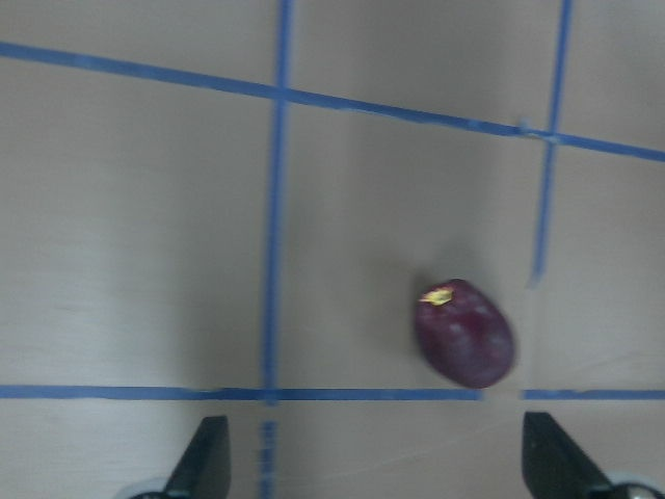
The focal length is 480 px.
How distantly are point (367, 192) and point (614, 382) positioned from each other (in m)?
0.32

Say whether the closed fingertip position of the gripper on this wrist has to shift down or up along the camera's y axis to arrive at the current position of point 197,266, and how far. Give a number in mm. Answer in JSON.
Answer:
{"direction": "up", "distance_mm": 46}

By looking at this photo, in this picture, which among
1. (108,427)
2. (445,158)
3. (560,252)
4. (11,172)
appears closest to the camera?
(11,172)

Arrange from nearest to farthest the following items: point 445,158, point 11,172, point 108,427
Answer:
1. point 11,172
2. point 108,427
3. point 445,158

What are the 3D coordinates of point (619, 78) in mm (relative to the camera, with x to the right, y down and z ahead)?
(263, -160, 444)

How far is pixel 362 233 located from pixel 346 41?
0.15 metres

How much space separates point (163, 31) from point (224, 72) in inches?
1.95

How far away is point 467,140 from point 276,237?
182 mm

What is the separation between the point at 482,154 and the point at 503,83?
0.06m

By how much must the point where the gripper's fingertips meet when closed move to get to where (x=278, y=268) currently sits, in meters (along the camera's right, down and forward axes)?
(-0.057, -0.044, 0.222)

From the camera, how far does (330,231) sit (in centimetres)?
39.0

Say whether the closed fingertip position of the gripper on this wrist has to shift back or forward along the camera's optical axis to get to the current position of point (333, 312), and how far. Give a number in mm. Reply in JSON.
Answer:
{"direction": "forward", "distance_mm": 237}

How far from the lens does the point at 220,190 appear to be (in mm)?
366

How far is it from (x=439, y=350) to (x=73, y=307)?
0.28 metres

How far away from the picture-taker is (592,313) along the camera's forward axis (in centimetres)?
46.1

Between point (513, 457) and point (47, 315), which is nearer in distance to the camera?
point (47, 315)

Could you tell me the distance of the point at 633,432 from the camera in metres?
0.49

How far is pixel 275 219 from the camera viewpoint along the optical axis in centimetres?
37.8

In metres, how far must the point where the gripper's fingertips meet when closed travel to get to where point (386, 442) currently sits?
0.28

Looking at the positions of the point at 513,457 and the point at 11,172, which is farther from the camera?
the point at 513,457

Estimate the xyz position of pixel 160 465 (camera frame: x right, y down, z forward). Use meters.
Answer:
(-0.136, 0.166, 0.374)

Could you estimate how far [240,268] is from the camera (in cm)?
37.5

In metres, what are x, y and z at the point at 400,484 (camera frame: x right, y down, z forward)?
(0.058, 0.207, 0.427)

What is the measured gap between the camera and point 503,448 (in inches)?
17.74

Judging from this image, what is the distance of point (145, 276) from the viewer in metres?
0.36

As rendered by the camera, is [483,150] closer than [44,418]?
No

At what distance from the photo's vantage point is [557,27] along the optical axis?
0.42 metres
